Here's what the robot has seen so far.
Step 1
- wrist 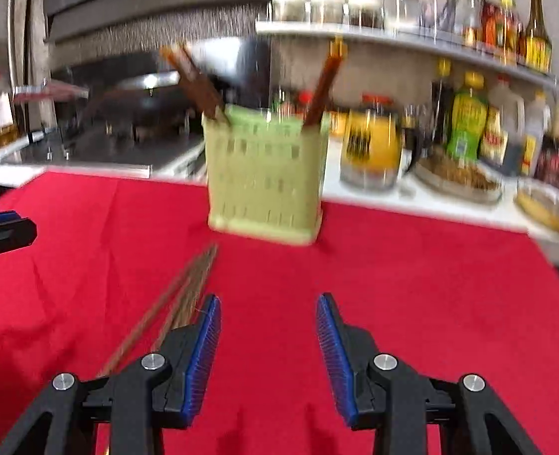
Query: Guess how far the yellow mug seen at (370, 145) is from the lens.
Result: Measured from the camera, the yellow mug seen at (370, 145) is 45 centimetres away.
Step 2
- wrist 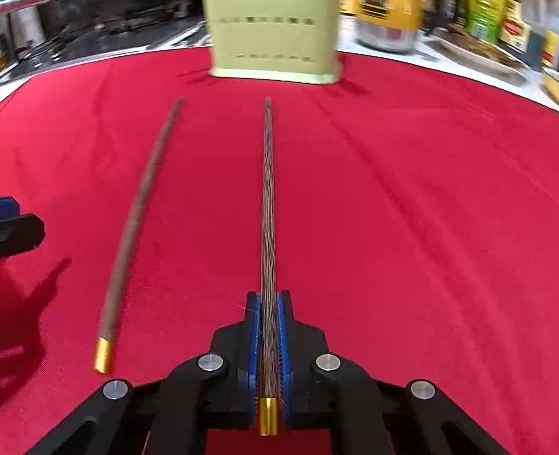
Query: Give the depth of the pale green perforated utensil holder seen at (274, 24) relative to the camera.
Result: The distance from the camera to the pale green perforated utensil holder seen at (274, 24) is 25 centimetres.
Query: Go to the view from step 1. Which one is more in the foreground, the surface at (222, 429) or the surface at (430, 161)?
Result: In the depth comparison of the surface at (222, 429) and the surface at (430, 161), the closer one is the surface at (222, 429).
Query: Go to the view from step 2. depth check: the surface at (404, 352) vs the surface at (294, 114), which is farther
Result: Of the pair the surface at (404, 352) and the surface at (294, 114), the one farther out is the surface at (294, 114).
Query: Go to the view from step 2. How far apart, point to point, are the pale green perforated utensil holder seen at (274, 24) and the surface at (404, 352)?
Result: distance from the pale green perforated utensil holder seen at (274, 24) to the surface at (404, 352) is roughly 29 centimetres
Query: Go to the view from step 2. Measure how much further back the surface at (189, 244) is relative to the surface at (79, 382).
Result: The depth of the surface at (189, 244) minus the depth of the surface at (79, 382) comes out to 5 centimetres.
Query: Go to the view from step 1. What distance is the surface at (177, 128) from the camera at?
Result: The camera sees the surface at (177, 128) at a depth of 72 centimetres.
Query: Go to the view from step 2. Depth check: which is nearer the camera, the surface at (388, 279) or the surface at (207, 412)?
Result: From the camera's viewpoint, the closer of the surface at (388, 279) and the surface at (207, 412) is the surface at (207, 412).
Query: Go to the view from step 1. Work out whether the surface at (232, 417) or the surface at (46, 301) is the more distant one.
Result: Of the surface at (232, 417) and the surface at (46, 301), the one with the larger depth is the surface at (46, 301).
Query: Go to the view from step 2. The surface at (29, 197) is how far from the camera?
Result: The distance between the lens and the surface at (29, 197) is 19 centimetres.
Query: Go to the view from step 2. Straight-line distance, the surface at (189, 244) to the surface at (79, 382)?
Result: Going straight from the surface at (189, 244) to the surface at (79, 382) covers 9 centimetres.
